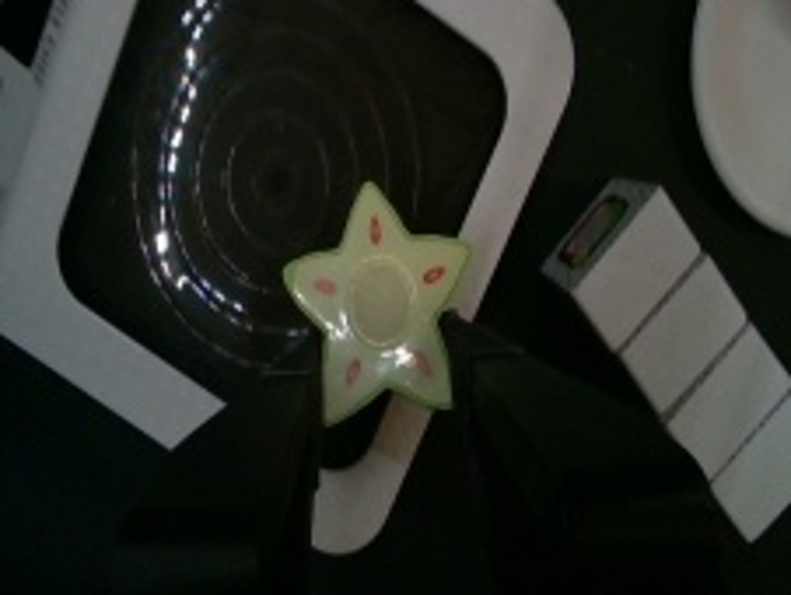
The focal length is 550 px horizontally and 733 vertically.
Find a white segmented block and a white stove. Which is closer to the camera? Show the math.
White segmented block: at (677, 348), depth ~ 17.4 cm
White stove: at (271, 127), depth ~ 20.0 cm
Compare the depths: 17.4 < 20.0
Closer: white segmented block
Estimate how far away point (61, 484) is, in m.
0.22
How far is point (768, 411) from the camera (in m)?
0.18
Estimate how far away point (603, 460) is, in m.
0.08
